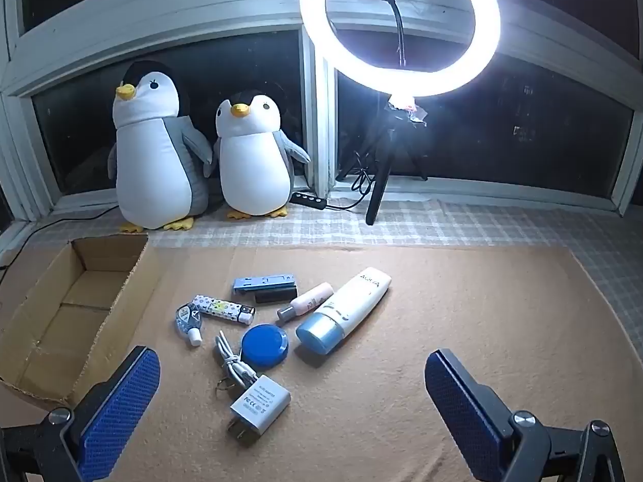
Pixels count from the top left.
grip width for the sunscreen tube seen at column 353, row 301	0.04 m
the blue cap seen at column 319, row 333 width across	0.04 m
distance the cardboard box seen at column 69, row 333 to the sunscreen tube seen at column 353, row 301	0.38 m
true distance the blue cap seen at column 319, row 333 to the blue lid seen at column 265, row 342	0.06 m
